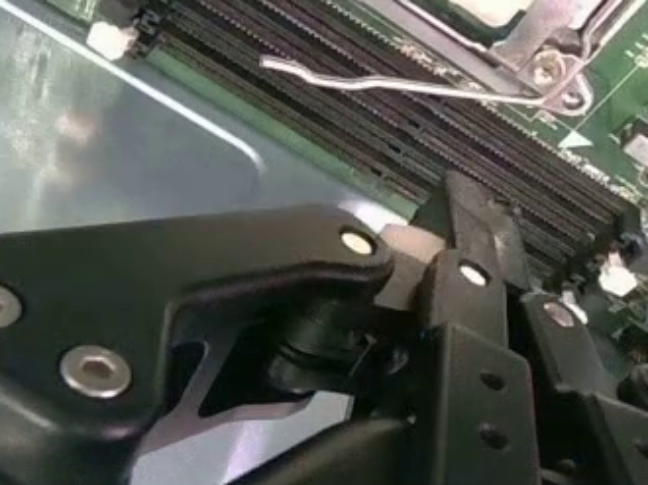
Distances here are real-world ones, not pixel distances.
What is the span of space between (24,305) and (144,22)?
14.2 centimetres

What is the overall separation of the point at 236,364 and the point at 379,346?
0.068 ft

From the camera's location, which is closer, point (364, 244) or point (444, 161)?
point (364, 244)

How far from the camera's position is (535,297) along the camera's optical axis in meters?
0.125

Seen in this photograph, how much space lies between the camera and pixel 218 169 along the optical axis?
0.221 m

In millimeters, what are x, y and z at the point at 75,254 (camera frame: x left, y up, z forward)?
(26, -1, 85)

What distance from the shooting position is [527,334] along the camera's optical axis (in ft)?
0.376

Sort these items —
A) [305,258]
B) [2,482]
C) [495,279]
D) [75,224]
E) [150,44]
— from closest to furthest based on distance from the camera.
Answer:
1. [2,482]
2. [305,258]
3. [495,279]
4. [75,224]
5. [150,44]

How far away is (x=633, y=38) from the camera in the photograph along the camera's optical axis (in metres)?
0.184

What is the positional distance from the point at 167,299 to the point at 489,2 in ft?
0.416

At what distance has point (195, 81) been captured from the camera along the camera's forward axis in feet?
0.739

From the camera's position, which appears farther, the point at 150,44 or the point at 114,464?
the point at 150,44

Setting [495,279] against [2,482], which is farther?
[495,279]

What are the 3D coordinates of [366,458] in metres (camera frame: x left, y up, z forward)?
(-0.005, -0.023, 0.081)

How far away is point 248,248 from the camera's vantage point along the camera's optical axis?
0.099 m

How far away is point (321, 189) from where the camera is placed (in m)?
0.234

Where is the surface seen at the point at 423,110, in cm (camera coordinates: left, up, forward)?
(-2.7, 3.6, 21.1)

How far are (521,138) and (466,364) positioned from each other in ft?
0.431

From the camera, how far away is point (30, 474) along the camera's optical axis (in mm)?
70

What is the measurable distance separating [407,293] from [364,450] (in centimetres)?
3.7

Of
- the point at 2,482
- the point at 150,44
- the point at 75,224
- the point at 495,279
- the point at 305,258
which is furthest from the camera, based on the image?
the point at 150,44

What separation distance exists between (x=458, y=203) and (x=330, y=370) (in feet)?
0.158

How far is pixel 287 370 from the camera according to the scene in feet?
0.355
